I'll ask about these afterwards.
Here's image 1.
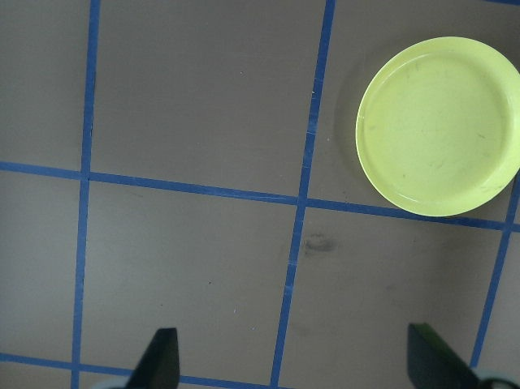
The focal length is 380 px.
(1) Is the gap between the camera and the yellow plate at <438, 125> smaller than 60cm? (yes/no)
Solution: yes
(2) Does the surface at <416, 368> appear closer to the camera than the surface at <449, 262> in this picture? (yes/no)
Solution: yes
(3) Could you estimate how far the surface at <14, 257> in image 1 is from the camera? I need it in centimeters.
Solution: 43.5cm
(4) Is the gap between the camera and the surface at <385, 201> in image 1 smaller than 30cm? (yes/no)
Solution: no
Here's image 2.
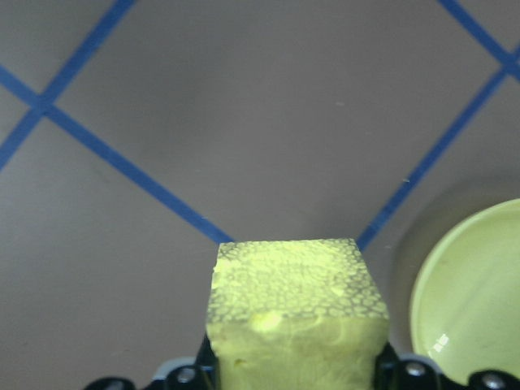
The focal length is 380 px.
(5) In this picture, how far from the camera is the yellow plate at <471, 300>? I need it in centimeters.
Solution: 30.5cm
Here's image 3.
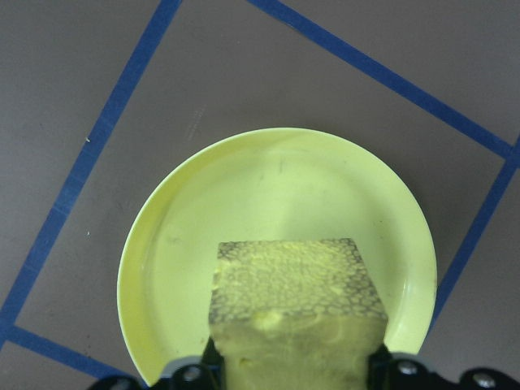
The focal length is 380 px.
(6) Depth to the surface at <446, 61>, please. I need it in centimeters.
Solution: 23.5cm
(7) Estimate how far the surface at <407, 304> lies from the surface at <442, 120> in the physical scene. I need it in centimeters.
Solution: 11.8cm
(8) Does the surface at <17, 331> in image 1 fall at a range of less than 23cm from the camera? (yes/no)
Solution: no
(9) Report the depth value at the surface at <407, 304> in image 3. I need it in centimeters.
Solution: 23.5cm
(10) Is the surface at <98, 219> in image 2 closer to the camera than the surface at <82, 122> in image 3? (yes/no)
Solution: no
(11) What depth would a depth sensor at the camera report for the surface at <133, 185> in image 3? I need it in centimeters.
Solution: 21.8cm
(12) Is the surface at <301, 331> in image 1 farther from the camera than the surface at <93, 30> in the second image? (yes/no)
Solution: yes
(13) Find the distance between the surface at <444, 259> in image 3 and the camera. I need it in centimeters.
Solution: 24.7cm
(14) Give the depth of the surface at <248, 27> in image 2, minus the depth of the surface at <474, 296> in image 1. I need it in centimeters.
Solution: -17.9cm
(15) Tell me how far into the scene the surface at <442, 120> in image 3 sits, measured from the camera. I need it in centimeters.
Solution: 23.8cm
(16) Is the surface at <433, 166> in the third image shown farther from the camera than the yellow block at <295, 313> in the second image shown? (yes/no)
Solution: yes
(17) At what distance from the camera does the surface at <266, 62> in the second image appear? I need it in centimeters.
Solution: 26.5cm
